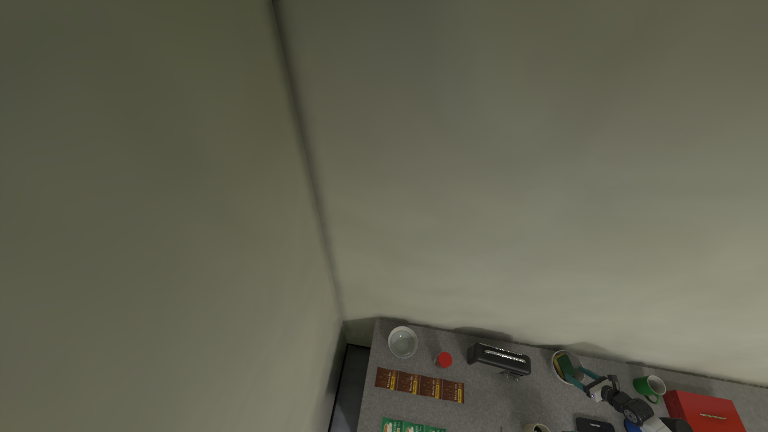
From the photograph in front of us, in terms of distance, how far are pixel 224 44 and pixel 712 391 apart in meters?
2.345

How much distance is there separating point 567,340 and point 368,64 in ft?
4.994

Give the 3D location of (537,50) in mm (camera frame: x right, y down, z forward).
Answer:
(215, -231, 401)

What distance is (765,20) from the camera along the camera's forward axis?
33.8cm

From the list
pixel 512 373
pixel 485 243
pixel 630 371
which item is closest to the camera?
pixel 485 243

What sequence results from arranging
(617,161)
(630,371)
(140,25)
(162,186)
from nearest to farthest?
(140,25) → (162,186) → (617,161) → (630,371)

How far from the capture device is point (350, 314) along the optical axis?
1579 millimetres

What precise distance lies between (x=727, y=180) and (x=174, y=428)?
0.949m

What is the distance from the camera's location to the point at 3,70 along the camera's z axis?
155 mm

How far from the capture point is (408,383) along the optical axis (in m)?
1.347

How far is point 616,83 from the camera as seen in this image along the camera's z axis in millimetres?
419

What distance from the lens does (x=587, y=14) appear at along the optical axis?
14.16 inches

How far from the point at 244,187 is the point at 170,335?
200 millimetres

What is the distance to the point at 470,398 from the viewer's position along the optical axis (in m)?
1.331

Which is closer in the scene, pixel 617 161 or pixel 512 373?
pixel 617 161

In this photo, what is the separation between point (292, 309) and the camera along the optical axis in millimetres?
724

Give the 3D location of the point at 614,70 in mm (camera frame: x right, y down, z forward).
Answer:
(326, -206, 406)

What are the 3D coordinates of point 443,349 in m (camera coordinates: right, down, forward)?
(0.300, 0.674, 1.447)

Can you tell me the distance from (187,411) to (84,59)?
395 millimetres

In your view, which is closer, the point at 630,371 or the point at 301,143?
the point at 301,143

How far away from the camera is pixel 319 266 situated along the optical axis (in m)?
0.933

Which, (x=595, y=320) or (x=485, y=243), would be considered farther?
(x=595, y=320)

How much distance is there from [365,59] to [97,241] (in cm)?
39.8
